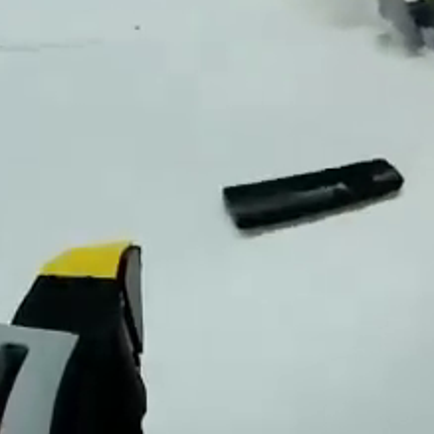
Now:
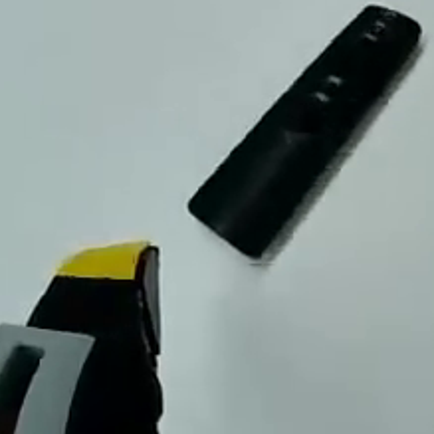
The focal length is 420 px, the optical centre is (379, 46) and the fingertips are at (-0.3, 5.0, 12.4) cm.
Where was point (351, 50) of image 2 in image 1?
[357, 175]
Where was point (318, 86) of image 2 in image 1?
[326, 179]
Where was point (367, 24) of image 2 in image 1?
[376, 169]
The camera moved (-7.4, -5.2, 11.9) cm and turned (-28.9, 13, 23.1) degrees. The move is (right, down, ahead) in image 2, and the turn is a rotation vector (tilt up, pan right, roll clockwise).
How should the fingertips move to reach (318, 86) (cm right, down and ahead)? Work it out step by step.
Same point in image 1: (326, 179)
Lens distortion: too large to triangulate
Depth by eye ≈ 20.2 cm
Right of the camera = (x - centre x) × depth / focal length = (318 - 379) × 20.2 / 420 = -2.9 cm
Down from the camera = (y - centre y) × depth / focal length = (86 - 46) × 20.2 / 420 = 1.9 cm
From the fingertips = (right, down, depth) - fingertips = (-2.9, 1.9, 20.2) - (-0.3, 5.0, 12.4) = (-2.6, -3.1, 7.8) cm
Between the fingers? no
